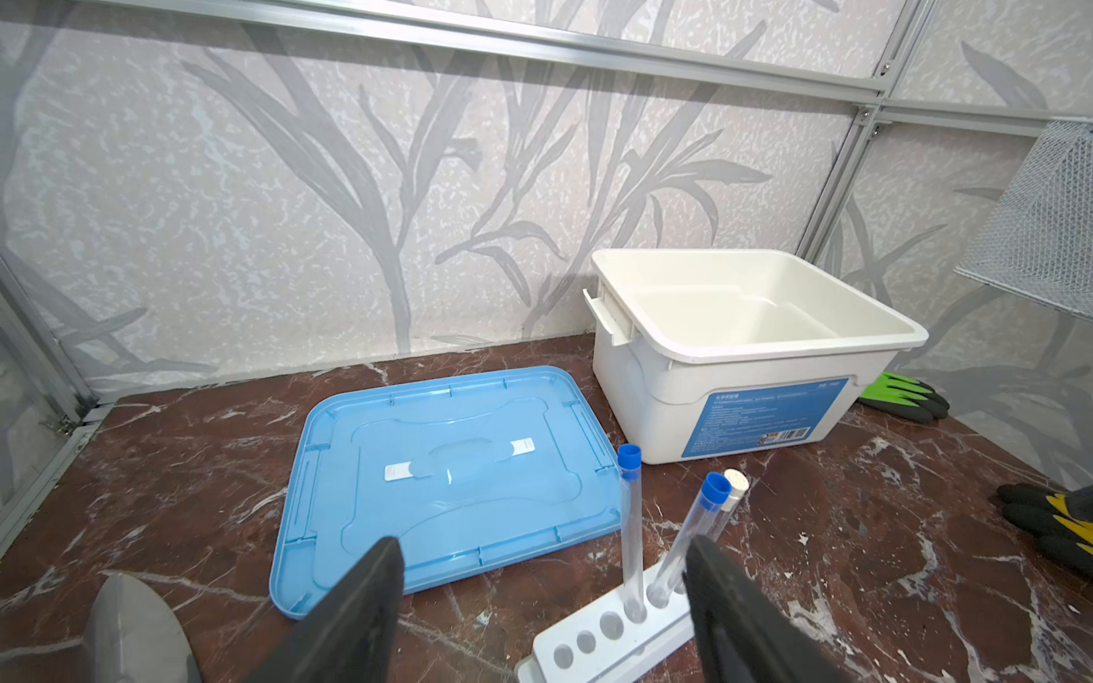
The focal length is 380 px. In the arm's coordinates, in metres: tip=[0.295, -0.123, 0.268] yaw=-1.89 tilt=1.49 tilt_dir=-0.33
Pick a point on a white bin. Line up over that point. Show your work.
White bin: at (742, 347)
Spot straight below the gripper: below the picture
Error right in the picture ≈ 0.195 m
Error up in the picture ≈ 0.245 m
Picture right, in the arm's axes = (cos(yaw), sin(yaw)) = (cos(-1.89), sin(-1.89)) = (-0.314, -0.949)
Picture up, in the arm's axes = (-sin(yaw), cos(yaw)) = (0.949, -0.314)
Move = error right · picture right + error up · picture up = 0.195 · (-0.314, -0.949) + 0.245 · (0.949, -0.314) = (0.171, -0.262) m
Goal = tip + move = (0.295, -0.123) + (0.171, -0.262) = (0.466, -0.385) m
Distance to move = √(0.171² + (-0.262)²) = 0.313 m
Lined up already (within 0.02 m)? 0.313 ≥ 0.02, so no
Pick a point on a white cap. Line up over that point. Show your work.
White cap: at (734, 475)
Spot straight below the gripper: below the picture
Error right in the picture ≈ 0.135 m
Error up in the picture ≈ 0.115 m
Picture right, in the arm's axes = (cos(yaw), sin(yaw)) = (cos(-1.89), sin(-1.89)) = (-0.314, -0.949)
Picture up, in the arm's axes = (-sin(yaw), cos(yaw)) = (0.949, -0.314)
Move = error right · picture right + error up · picture up = 0.135 · (-0.314, -0.949) + 0.115 · (0.949, -0.314) = (0.067, -0.164) m
Goal = tip + move = (0.295, -0.123) + (0.067, -0.164) = (0.362, -0.287) m
Distance to move = √(0.067² + (-0.164)²) = 0.177 m
Lined up already (within 0.02 m)? 0.177 ≥ 0.02, so no
